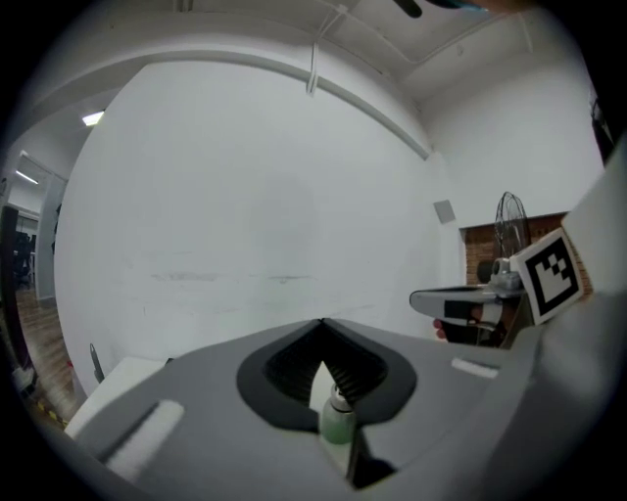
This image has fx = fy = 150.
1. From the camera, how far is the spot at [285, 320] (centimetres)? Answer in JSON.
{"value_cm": 46}
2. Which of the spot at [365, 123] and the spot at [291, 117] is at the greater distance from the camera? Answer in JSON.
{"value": "spot at [365, 123]"}
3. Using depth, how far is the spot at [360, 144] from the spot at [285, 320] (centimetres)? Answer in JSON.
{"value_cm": 93}
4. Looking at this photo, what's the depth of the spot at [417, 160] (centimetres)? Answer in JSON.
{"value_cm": 106}
